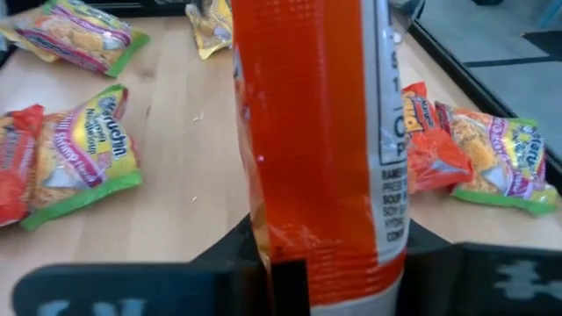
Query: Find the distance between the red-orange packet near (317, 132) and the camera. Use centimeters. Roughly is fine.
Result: Roughly 6 cm from the viewpoint.
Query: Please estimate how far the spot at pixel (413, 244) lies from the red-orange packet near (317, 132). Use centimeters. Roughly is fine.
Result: Around 3 cm, point to point.
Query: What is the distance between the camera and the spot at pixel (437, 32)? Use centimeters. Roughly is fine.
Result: The camera is 235 cm from the spot at pixel (437, 32).
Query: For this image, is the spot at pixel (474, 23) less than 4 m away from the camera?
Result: yes
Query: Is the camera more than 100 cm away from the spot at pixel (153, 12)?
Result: no
